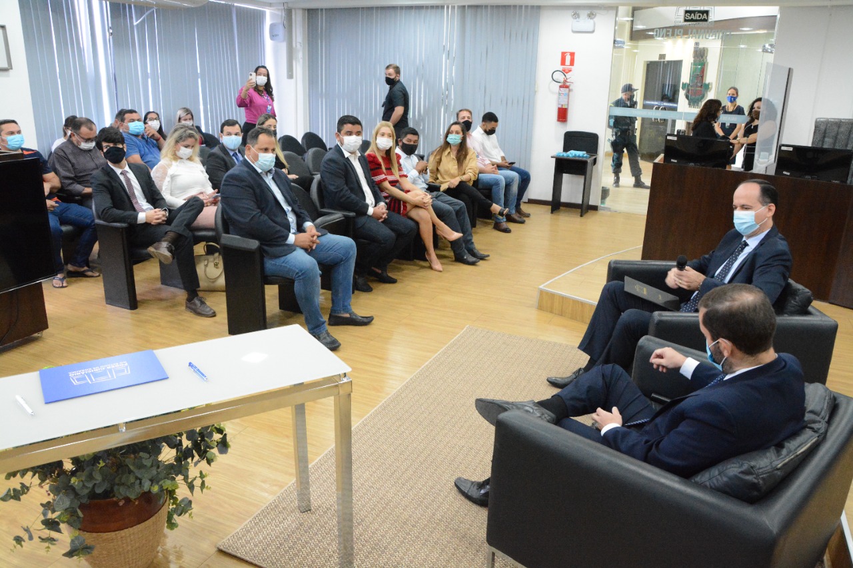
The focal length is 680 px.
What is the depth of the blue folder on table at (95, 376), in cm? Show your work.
Edge pixels: (40, 387), (160, 362)
Real size ≈ 36.5 cm
Size in pixels = √((160 − 40)² + (387 − 362)²) = 123 px
Distance from the camera = focal length × real size ÷ size in pixels = 680 × 36.5 ÷ 123 = 201.8 cm
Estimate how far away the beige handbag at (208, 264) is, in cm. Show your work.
Edge pixels: (207, 243), (213, 291)
Real size ≈ 36.5 cm
Size in pixels = √((213 − 207)² + (291 − 243)²) = 48 px
Distance from the camera = focal length × real size ÷ size in pixels = 680 × 36.5 ÷ 48 = 517.1 cm
